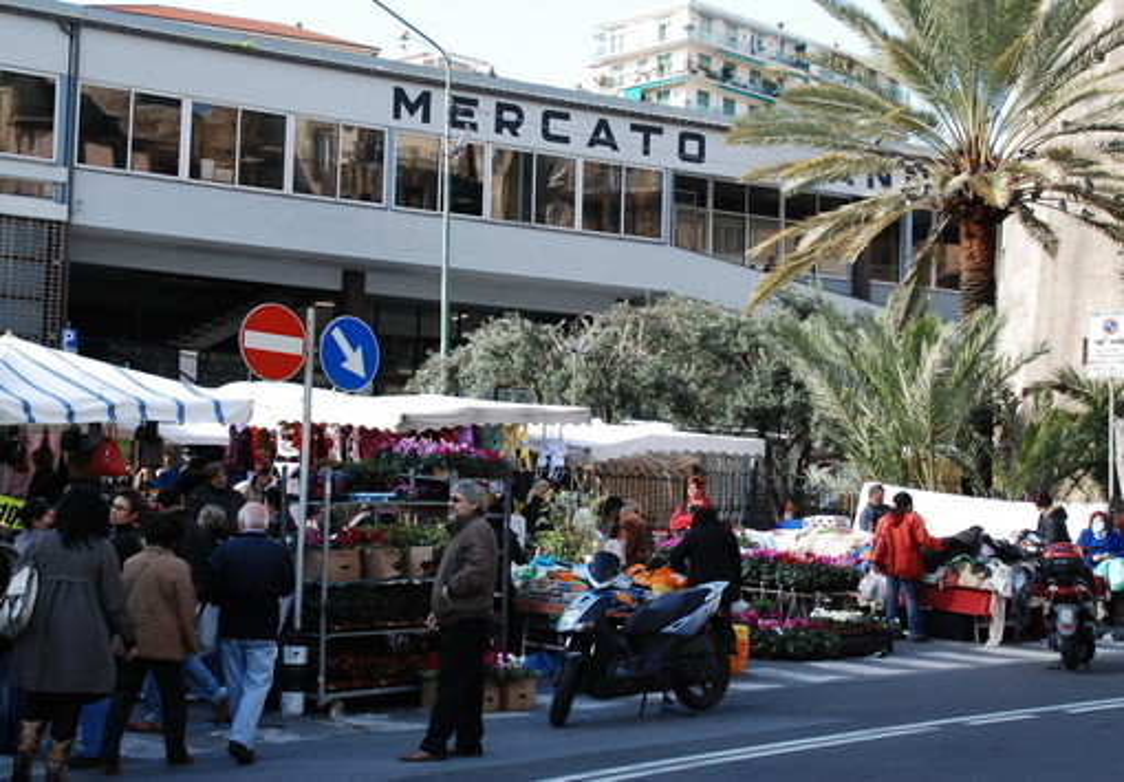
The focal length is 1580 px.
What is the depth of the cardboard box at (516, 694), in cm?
1268.8
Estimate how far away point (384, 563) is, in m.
12.422
